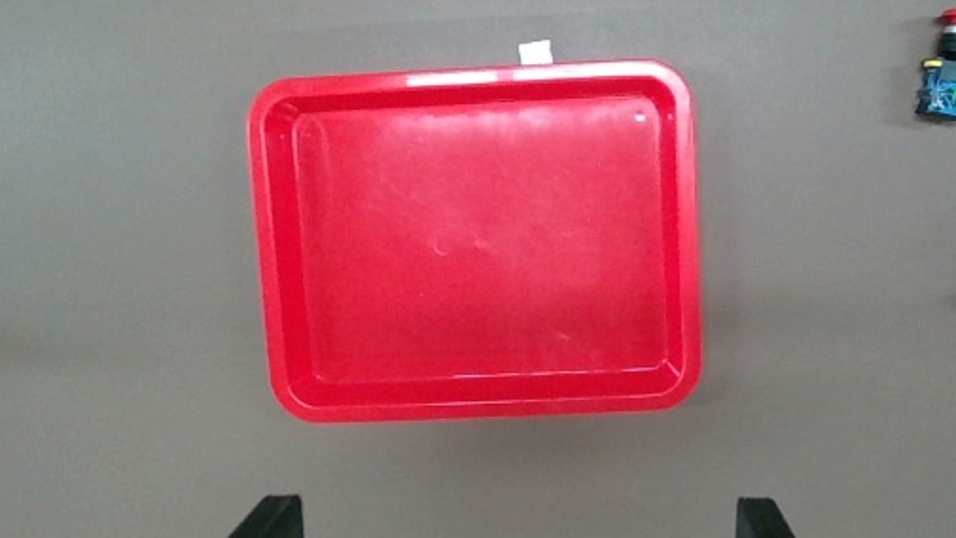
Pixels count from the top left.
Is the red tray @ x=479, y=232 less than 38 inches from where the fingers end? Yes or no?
Yes
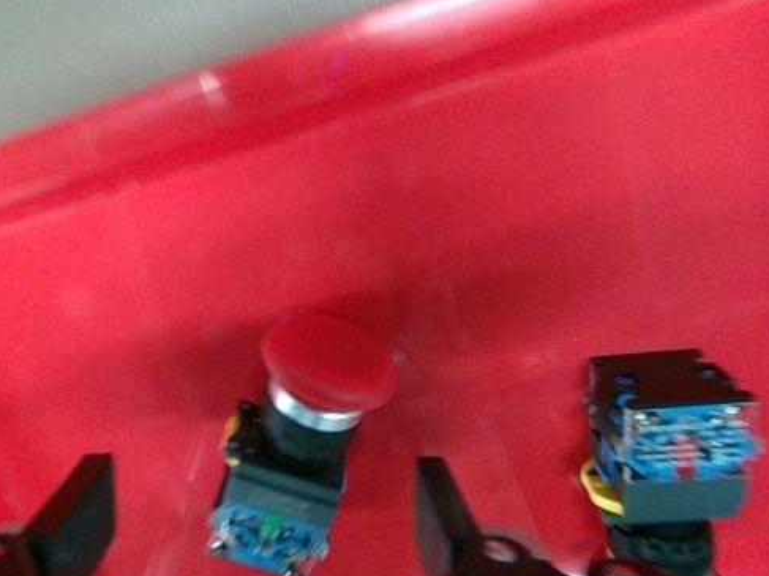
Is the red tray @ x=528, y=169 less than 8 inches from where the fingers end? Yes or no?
Yes
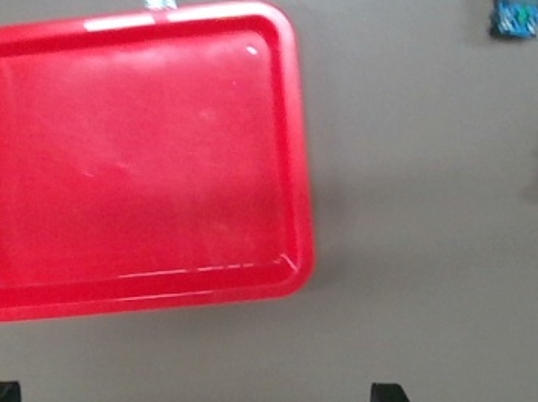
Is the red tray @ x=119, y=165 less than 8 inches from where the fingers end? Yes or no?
No
